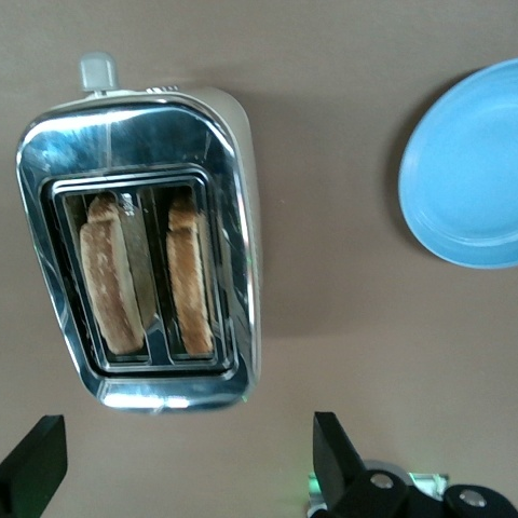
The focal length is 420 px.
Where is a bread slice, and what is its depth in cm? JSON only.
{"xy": [103, 247], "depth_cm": 25.0}
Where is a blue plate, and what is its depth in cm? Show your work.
Position in the image: (479, 173)
Opposite edges: (479, 71), (479, 267)
Span in the image = 267 - 71 = 196 px
Actual span ≈ 19.3 cm
Depth = focal length × actual span / span in the image = 420 × 19.3 / 196 = 41.4 cm
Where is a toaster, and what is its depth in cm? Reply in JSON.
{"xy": [136, 180], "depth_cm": 26.6}
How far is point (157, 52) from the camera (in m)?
0.402
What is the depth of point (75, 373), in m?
0.575
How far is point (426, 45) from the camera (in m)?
0.378
